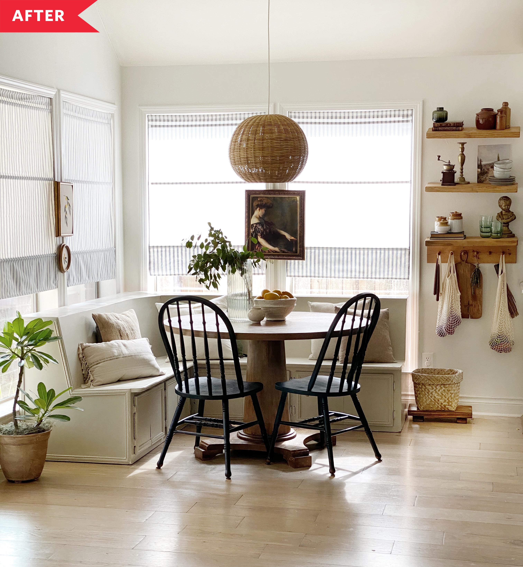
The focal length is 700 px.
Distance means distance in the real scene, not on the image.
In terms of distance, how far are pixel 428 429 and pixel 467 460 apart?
67 cm

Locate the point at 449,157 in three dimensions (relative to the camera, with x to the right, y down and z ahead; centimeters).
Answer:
(134, -90, 500)

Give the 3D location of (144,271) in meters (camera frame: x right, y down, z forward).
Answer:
(-0.92, -0.10, 5.51)

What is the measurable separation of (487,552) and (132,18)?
13.5 feet

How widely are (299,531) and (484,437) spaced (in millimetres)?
1932

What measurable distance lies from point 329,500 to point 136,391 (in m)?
1.27

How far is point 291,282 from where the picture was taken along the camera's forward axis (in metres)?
5.34

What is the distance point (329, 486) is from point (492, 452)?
3.81 feet

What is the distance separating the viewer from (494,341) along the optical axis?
191 inches

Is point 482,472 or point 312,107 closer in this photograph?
point 482,472

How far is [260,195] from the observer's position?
5.25 metres

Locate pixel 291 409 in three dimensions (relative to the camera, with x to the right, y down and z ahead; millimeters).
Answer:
(197, 827, 4605)

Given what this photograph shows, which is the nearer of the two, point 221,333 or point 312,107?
point 221,333

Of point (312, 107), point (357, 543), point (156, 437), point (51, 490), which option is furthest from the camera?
point (312, 107)

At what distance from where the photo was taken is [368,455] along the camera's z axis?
13.3ft

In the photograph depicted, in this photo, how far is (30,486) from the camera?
3539mm

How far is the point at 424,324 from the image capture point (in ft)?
16.8

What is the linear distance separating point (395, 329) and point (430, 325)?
377 mm

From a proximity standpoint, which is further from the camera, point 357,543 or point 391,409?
point 391,409

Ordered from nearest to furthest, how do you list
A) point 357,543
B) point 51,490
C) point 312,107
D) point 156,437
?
point 357,543 → point 51,490 → point 156,437 → point 312,107

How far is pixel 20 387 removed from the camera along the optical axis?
3639mm

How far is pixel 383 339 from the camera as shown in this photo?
4676 mm

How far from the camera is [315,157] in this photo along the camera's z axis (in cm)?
522
